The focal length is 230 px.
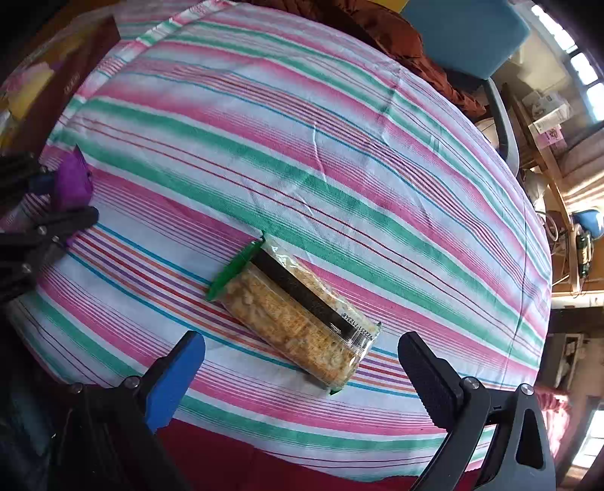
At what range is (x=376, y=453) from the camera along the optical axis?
0.149 meters

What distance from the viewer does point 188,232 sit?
0.138 m

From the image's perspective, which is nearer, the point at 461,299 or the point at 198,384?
the point at 198,384

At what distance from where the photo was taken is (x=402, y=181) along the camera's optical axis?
0.624ft

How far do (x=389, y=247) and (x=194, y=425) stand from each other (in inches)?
7.84

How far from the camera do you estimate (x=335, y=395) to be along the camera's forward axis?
0.149 m

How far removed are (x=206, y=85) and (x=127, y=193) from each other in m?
0.121

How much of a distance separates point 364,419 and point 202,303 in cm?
15.2

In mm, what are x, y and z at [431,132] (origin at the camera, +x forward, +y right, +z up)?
(216, 158, 161)

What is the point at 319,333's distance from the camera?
13.1 cm

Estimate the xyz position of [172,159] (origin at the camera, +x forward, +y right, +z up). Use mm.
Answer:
(140, -94, 78)

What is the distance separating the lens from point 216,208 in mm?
145

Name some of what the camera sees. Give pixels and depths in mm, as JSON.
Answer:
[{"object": "cracker pack", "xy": [298, 313], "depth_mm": 130}]

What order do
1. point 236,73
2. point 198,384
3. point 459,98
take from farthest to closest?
point 459,98, point 236,73, point 198,384

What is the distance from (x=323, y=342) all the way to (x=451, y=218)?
18.7cm

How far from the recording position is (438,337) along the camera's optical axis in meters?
0.181

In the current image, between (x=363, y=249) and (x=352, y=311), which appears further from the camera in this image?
(x=363, y=249)

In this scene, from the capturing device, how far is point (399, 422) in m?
0.159
